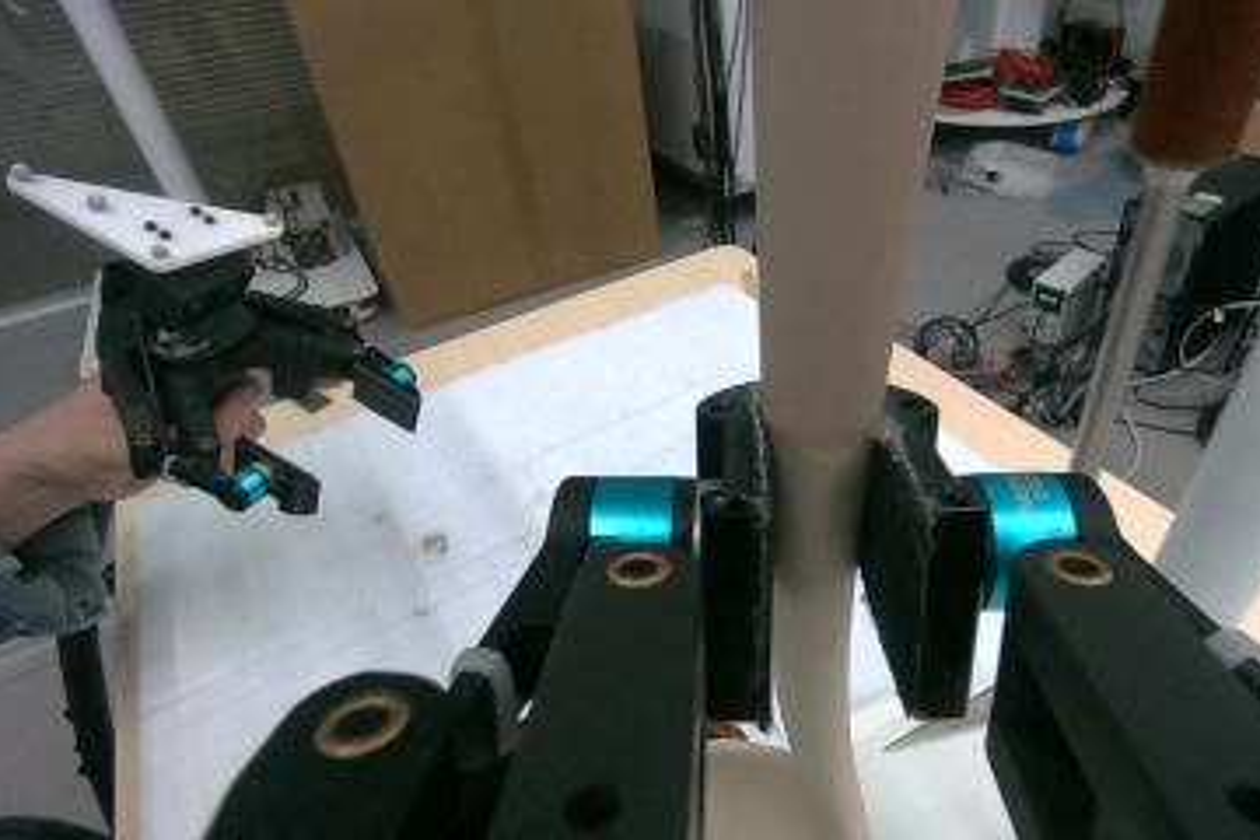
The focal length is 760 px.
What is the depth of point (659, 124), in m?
2.437
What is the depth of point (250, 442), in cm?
33.2
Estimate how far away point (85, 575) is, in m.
0.411
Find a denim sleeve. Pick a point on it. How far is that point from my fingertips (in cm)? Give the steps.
Where the fingertips would meet: at (792, 462), depth ≈ 11.2 cm
Denim sleeve: at (47, 589), depth ≈ 38.9 cm
Forward = object depth − fingertip depth = 38.9 − 11.2 = 27.7 cm
Right of the fingertips ≈ -36.2 cm
Down from the fingertips ≈ 8.2 cm
Straight-line distance = √(forward² + right² + down²) = √(27.7² + (-36.2)² + 8.2²) = 46.3 cm
